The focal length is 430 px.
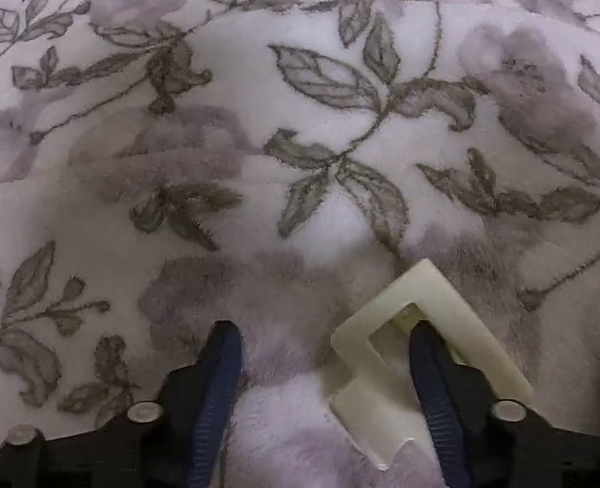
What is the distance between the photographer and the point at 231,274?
139mm

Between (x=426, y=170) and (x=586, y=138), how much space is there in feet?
0.279

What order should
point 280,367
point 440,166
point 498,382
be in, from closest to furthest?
point 498,382 → point 280,367 → point 440,166

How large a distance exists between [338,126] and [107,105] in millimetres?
100

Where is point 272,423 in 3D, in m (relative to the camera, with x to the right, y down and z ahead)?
(-0.009, 0.055, 0.123)

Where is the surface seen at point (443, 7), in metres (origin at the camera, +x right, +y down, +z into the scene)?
(0.069, -0.115, 0.176)

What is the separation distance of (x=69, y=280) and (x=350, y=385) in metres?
0.104

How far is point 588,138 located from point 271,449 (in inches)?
7.17

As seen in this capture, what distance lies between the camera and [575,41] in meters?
0.172

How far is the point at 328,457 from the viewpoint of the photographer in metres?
0.119

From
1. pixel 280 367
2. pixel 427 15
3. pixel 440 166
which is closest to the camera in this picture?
pixel 280 367

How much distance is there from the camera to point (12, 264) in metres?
0.138

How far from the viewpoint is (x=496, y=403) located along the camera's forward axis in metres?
0.078

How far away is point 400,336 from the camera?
11.5 cm

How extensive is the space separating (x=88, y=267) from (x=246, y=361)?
0.216 ft

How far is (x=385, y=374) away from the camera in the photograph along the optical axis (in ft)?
0.353

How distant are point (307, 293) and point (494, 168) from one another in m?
0.087

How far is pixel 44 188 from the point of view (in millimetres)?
143

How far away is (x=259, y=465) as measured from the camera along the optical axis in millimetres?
119

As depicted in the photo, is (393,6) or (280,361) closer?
(280,361)

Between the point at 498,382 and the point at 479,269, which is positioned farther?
the point at 479,269

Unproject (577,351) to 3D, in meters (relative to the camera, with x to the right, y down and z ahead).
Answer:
(0.100, 0.041, 0.128)

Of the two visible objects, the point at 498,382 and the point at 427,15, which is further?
the point at 427,15
